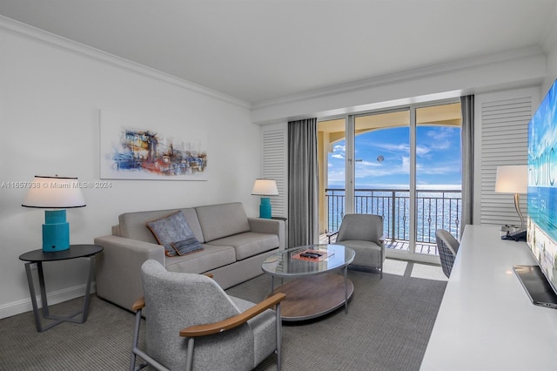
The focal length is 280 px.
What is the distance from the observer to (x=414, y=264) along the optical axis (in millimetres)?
4074

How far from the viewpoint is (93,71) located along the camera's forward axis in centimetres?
307

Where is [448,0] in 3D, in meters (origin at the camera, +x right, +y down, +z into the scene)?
(1.37, -1.49, 2.24)

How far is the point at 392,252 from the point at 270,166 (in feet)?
8.60

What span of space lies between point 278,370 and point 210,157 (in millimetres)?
3299

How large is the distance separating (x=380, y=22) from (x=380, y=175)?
9.14ft

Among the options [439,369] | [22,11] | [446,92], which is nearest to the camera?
[439,369]

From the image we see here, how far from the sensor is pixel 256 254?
3652 mm

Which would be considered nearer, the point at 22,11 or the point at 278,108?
the point at 22,11

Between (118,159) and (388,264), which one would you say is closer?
(118,159)

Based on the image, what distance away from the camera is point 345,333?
2.25m

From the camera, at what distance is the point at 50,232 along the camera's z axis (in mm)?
2414

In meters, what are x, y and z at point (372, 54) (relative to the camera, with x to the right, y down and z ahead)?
(1.07, -1.48, 3.16)

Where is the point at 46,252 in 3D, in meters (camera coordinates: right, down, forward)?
(-2.00, 0.58, 2.40)

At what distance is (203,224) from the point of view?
12.4ft

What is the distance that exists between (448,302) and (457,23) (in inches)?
104

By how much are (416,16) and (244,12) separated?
1.51m

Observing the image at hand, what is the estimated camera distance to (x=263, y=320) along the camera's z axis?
5.63 feet

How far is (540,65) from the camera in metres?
3.00

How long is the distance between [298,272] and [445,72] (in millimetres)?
3057

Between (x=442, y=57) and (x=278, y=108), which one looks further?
(x=278, y=108)

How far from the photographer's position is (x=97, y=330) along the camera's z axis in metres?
2.32

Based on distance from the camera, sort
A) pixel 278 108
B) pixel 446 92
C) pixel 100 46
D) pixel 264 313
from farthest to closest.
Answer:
pixel 278 108 > pixel 446 92 > pixel 100 46 > pixel 264 313
